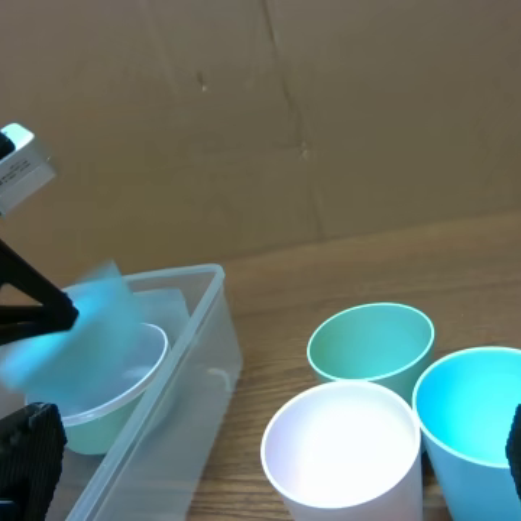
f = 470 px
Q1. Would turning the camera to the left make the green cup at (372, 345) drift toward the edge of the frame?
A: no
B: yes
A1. B

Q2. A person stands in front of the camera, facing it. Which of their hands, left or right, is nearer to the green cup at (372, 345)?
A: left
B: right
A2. A

